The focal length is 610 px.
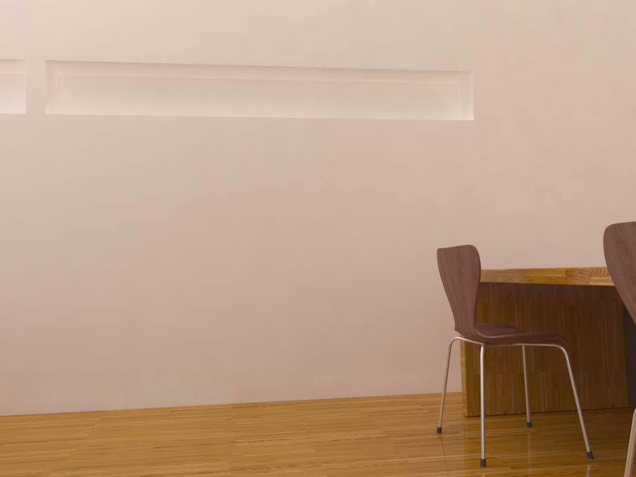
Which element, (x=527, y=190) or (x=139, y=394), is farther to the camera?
(x=527, y=190)

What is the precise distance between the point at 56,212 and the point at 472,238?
6.66 feet

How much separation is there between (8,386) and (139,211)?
980 millimetres

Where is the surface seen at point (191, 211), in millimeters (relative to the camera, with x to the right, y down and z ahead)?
(-607, -131, 2929)

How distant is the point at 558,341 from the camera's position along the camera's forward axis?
2.06 m

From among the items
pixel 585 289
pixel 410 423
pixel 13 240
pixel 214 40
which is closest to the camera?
pixel 410 423

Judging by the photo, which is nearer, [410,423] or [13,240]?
[410,423]

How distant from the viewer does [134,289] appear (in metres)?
2.87

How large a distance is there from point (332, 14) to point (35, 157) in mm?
1605

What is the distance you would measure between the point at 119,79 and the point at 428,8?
1640 millimetres

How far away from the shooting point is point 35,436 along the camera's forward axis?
7.80ft

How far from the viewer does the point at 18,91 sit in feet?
10.0

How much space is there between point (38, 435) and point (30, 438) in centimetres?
4

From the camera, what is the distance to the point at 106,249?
286cm

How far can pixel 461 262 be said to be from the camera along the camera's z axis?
6.73ft

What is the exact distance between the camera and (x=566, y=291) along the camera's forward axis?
2.62m

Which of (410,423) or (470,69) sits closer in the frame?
(410,423)

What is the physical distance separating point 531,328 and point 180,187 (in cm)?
172

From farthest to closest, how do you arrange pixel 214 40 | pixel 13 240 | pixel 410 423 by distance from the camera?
pixel 214 40 → pixel 13 240 → pixel 410 423

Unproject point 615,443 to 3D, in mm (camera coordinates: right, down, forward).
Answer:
(1026, 707, 2106)

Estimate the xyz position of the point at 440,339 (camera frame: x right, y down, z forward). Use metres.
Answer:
(0.61, 0.51, 3.06)

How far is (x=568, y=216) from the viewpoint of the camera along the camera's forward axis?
3.20 meters

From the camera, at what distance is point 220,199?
9.68ft
